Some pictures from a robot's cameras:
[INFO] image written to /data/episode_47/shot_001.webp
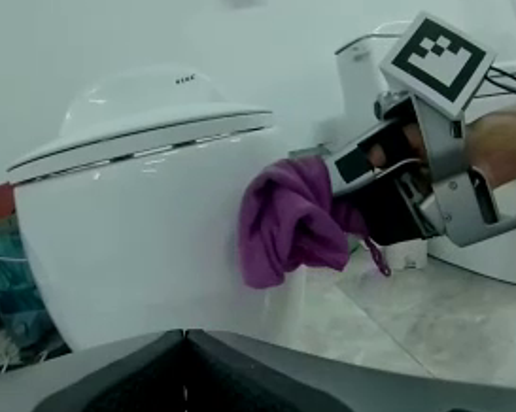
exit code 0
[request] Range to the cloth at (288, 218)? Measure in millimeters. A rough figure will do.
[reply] Its depth is about 211 millimetres.
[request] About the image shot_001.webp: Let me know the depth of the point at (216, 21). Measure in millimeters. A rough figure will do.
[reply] Its depth is about 931 millimetres.
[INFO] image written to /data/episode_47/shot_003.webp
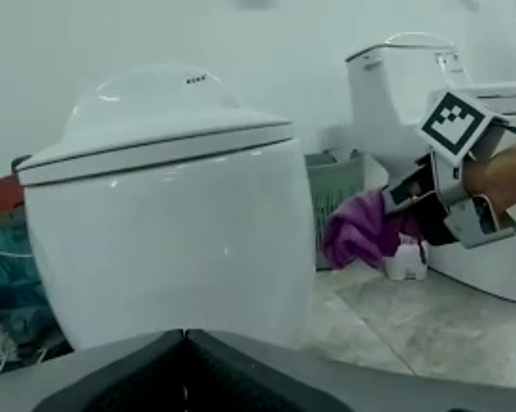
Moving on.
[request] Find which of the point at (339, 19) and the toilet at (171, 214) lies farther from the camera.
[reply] That's the point at (339, 19).
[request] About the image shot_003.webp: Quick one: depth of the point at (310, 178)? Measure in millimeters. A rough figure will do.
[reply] About 769 millimetres.
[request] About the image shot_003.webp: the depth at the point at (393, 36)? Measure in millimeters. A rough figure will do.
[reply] The depth is 775 millimetres.
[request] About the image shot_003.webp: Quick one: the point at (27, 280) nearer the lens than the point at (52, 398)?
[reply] No.
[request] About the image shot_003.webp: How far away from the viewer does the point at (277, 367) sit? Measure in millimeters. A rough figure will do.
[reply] The point at (277, 367) sits about 82 millimetres away.
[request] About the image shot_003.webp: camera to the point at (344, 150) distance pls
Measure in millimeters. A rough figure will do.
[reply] 1142 millimetres from the camera.
